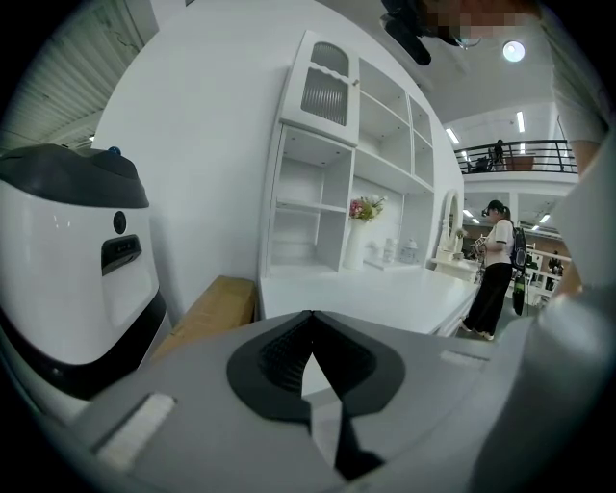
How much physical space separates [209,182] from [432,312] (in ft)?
2.955

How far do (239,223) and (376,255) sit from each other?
83.0 cm

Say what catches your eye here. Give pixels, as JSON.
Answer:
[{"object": "person", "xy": [492, 270]}]

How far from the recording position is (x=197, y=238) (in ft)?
1.775

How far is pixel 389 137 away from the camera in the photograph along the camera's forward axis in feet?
2.311

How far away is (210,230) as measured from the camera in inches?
21.86

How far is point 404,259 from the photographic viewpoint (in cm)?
83.4

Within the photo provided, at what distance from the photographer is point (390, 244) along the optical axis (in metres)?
0.757

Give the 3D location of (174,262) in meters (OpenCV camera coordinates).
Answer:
(-0.607, 0.079, 0.514)

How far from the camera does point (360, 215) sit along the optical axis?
59.8 centimetres

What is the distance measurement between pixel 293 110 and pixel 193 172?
1.554 ft

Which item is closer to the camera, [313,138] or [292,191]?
[313,138]

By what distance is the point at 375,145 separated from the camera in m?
0.773

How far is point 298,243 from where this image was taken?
71.0 cm

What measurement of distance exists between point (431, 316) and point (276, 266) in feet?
1.695

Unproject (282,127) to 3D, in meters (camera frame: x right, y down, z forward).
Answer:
(-0.084, -0.367, 0.377)

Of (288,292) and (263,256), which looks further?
(263,256)

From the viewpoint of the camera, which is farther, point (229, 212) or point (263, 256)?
point (229, 212)
